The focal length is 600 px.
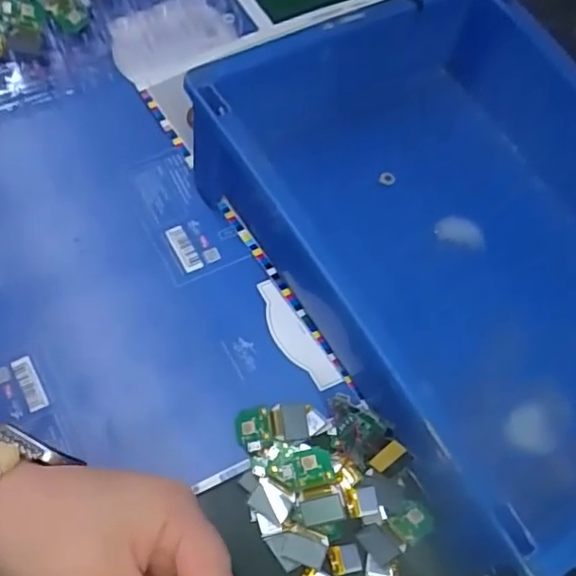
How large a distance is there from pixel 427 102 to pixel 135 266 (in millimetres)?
227

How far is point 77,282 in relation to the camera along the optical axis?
1.176 ft

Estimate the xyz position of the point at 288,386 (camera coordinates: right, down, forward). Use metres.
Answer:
(-0.001, 0.058, 0.329)

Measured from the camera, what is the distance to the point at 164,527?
0.717 feet

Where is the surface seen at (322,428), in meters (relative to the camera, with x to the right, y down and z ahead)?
(0.017, 0.078, 0.315)

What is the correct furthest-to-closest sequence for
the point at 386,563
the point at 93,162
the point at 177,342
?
the point at 93,162 > the point at 177,342 > the point at 386,563

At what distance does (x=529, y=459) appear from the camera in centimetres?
30.9

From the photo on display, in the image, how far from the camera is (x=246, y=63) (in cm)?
35.7

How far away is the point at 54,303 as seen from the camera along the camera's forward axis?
0.349m

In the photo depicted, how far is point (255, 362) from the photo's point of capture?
33.7cm

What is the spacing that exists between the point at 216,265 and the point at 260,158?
74 mm

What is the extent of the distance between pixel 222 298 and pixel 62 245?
0.340ft

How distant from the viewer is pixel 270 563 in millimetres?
282

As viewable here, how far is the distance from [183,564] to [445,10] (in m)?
0.368

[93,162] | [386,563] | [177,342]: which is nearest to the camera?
[386,563]

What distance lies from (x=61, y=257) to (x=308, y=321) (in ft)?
0.504

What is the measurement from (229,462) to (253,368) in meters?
0.057

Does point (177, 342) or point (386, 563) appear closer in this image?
point (386, 563)

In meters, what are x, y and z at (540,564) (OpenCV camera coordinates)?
(0.102, 0.113, 0.232)

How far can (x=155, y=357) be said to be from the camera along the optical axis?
0.338 metres

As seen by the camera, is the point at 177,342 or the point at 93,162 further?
the point at 93,162

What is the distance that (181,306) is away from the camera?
35.4 cm
